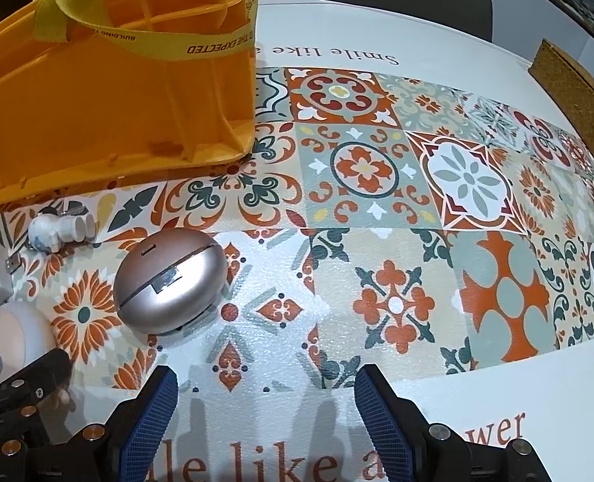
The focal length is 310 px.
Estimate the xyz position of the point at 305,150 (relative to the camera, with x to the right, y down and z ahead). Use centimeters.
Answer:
(0.7, -6.7, 22.1)

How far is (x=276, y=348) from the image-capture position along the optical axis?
150 millimetres

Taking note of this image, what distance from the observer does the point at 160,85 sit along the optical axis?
143mm

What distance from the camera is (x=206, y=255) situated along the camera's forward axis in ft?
0.473

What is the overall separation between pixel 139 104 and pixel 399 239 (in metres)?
0.178

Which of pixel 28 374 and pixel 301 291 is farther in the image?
pixel 301 291

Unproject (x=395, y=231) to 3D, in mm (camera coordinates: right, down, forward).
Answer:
(63, -7, 190)

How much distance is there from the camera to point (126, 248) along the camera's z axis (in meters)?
0.173

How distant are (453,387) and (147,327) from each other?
167 mm

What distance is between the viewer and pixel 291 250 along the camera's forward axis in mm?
179

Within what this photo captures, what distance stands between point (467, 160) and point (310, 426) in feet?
0.789

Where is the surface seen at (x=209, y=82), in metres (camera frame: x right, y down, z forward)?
(-0.046, -0.093, 0.156)

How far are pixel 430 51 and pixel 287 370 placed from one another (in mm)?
449

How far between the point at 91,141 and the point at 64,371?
150 mm

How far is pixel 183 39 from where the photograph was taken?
0.113 m

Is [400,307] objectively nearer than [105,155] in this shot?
Yes

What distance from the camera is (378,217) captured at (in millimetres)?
195

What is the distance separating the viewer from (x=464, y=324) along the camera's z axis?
0.535 ft

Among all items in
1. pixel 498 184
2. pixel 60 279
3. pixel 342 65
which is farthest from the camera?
pixel 342 65

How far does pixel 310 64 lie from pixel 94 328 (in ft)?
1.010

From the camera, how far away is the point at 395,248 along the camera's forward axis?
184mm

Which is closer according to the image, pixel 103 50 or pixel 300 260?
pixel 103 50

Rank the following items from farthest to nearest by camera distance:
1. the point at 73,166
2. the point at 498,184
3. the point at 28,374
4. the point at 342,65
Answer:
1. the point at 342,65
2. the point at 498,184
3. the point at 73,166
4. the point at 28,374
